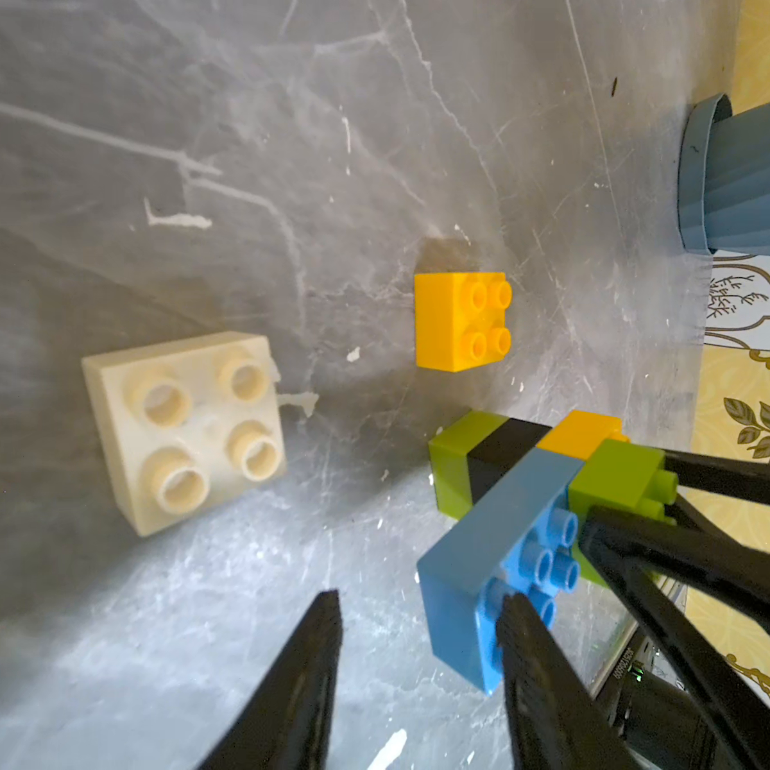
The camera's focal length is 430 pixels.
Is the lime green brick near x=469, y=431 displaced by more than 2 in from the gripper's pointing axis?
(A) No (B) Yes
A
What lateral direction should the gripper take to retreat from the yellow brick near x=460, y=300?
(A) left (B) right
A
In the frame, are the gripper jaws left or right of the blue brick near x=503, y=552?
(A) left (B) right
A
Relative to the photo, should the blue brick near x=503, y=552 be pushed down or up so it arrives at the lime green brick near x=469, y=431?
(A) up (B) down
A
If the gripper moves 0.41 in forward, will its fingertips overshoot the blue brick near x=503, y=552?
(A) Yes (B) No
B
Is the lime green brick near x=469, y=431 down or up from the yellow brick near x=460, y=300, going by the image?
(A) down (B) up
A
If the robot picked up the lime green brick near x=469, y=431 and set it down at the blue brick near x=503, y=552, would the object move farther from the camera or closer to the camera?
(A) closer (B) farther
A
